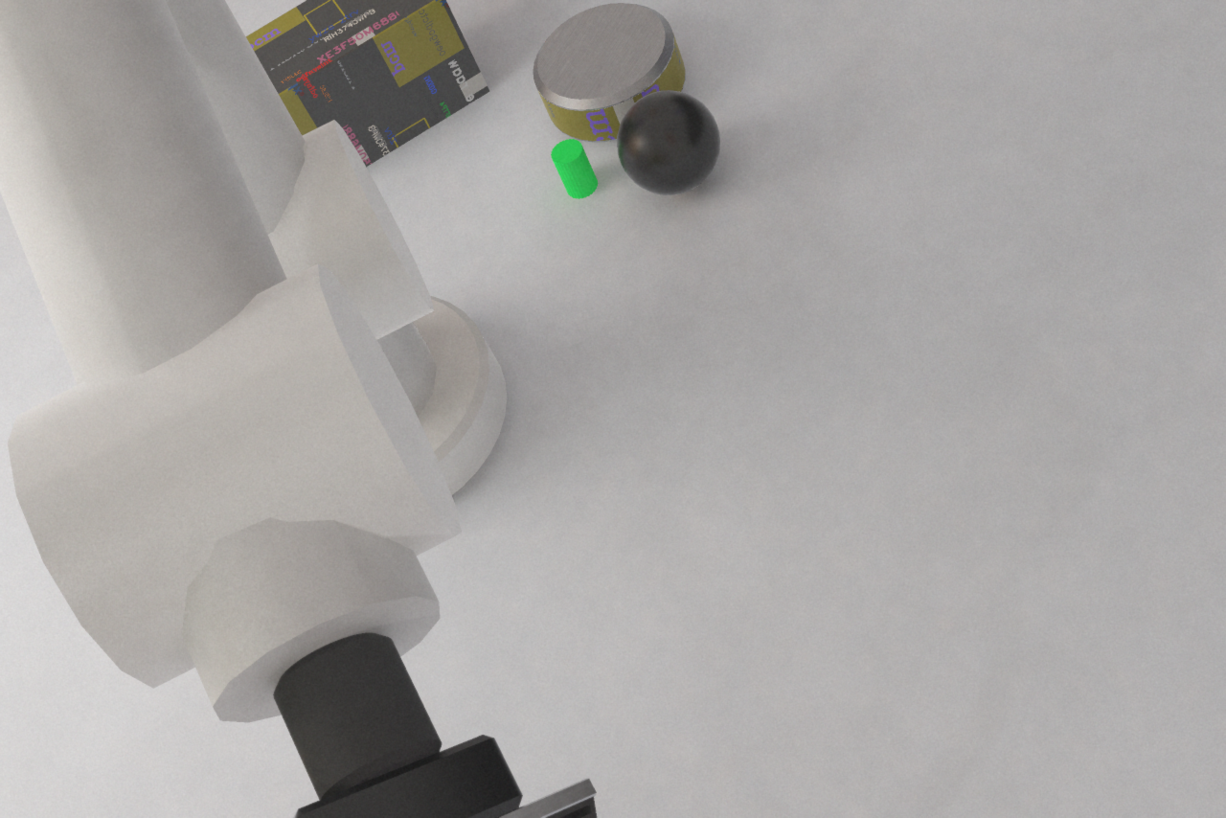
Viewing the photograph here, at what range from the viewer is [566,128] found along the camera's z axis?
96.9cm

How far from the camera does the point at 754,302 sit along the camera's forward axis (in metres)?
0.871

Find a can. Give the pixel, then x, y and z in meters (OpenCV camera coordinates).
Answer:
[605,68], at (-0.004, -0.194, 0.953)

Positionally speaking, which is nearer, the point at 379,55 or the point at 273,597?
the point at 273,597

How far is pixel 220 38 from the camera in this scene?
28.01 inches

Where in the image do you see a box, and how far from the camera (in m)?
(370, 68), 0.970 m

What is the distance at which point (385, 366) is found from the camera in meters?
0.577

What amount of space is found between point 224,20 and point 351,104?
0.266m

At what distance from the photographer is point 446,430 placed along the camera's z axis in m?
0.836

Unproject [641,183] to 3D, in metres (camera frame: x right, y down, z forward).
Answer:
(0.015, -0.122, 0.907)

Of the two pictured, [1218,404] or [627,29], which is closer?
[1218,404]

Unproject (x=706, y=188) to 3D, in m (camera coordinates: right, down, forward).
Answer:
(0.052, -0.122, 0.926)

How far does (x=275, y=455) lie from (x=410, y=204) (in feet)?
1.668

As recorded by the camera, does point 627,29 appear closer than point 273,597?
No

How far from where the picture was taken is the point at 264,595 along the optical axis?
0.493m

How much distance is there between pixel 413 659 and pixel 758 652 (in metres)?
0.170

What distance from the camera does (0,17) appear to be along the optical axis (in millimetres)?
546

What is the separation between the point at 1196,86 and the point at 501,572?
0.438m

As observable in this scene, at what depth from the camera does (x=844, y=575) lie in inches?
30.15
